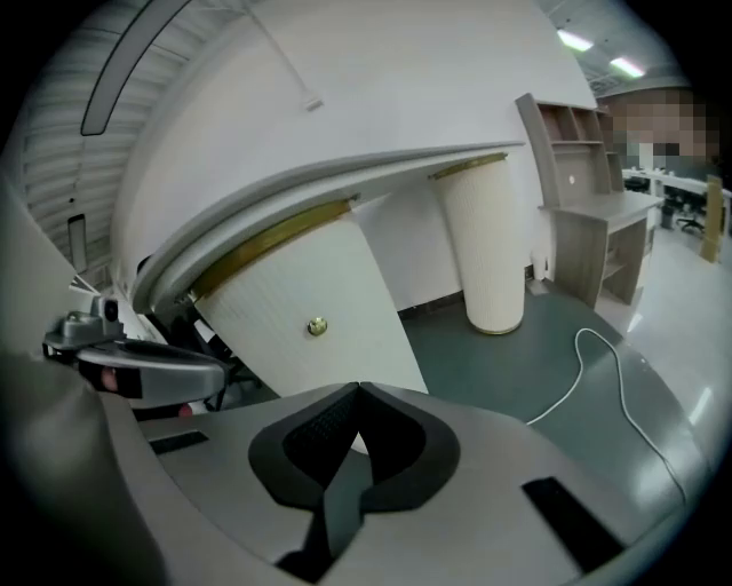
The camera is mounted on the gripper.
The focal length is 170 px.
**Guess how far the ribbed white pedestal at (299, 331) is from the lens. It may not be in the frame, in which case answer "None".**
approx. 224 mm

